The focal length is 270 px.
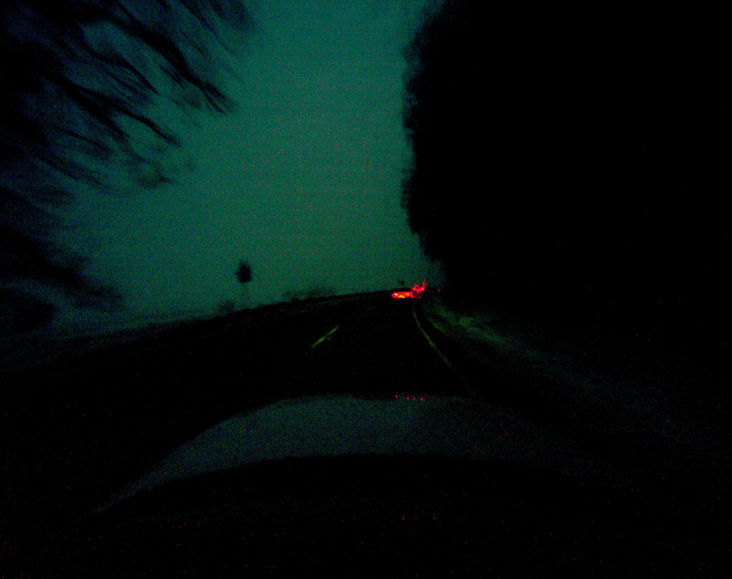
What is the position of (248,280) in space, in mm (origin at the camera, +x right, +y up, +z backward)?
(-5866, 337, -13076)

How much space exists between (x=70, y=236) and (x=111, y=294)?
14.3 ft

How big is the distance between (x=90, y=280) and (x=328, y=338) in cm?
867

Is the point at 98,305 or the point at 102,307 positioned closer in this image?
the point at 98,305

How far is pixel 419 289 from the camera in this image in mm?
42142

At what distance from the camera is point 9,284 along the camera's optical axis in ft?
37.0

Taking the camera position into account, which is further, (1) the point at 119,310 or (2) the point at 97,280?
(1) the point at 119,310

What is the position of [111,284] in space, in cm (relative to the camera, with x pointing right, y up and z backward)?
(-1104, 12, -1165)

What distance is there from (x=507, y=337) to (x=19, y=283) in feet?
63.8

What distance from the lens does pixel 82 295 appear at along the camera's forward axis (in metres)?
10.5

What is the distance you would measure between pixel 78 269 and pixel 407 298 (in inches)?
977

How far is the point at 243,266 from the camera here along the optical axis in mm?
13025

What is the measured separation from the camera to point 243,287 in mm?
13062

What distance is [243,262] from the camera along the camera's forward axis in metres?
13.1

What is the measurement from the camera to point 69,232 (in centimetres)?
732

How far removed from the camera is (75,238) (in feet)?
24.7

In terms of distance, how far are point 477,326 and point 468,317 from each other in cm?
248

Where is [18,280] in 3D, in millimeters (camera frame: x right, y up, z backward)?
(-13917, 295, -10804)

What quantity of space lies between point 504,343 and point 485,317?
4849 millimetres

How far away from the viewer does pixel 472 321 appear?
12.8m
